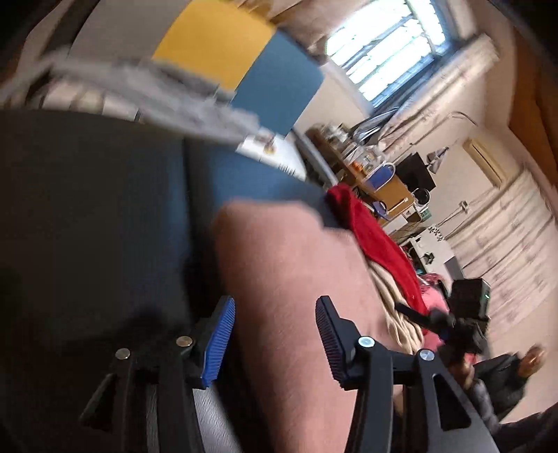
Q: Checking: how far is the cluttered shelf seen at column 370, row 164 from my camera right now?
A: Around 139.4 cm
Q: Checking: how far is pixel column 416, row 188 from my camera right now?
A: Around 218.1 cm
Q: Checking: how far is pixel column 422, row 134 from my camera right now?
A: Around 143.5 cm
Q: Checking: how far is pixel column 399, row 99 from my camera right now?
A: Around 123.0 cm
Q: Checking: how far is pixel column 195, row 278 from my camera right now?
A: Around 19.5 cm
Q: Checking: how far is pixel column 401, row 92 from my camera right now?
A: Around 121.8 cm
